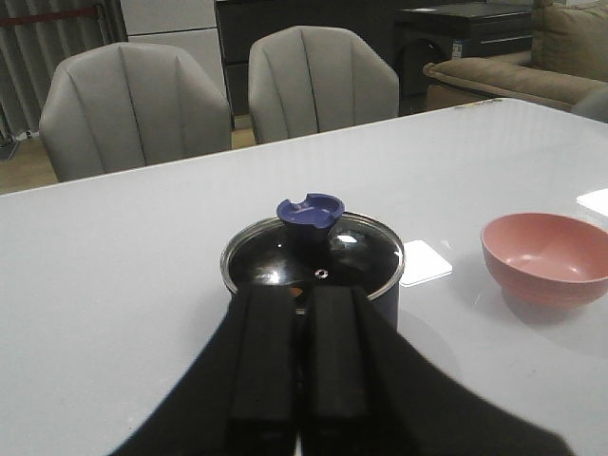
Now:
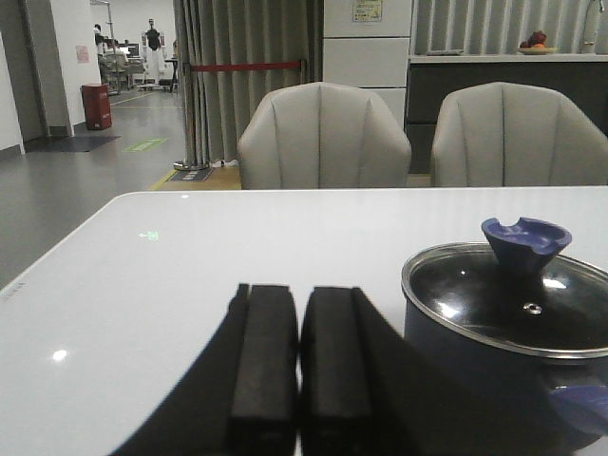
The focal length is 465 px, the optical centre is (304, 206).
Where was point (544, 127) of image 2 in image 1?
[343, 66]
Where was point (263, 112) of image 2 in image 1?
[60, 85]
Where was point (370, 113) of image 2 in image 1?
[180, 71]
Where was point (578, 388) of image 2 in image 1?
hidden
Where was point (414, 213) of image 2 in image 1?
[237, 177]
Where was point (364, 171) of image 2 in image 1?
[187, 132]
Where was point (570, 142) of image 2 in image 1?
[365, 77]
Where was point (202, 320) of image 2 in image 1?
[35, 348]
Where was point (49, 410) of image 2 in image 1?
out of view
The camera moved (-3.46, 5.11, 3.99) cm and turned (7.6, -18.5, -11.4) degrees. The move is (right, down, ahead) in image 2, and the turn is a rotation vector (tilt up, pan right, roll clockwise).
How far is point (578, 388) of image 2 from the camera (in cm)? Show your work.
Same point in image 1: hidden, so can't triangulate
Depth: about 27.2 cm
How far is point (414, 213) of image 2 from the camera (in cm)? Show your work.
Same point in image 1: (237, 177)
Lens distortion: small
Without the rotation = (237, 177) rotated by (-7.6, 18.5, 11.4) degrees = (389, 241)
Shift in y = 241 - 213 = 28 px
Pixels from centre = 241 - 206 = 35 px
Depth = (focal length * move down - pixels from centre * move ahead) / shift = (465 * 5.11 - 35 * 3.99) / 28 = (2376.15 - 139.65) / 28 = 2236.5 / 28 = 79.9 cm
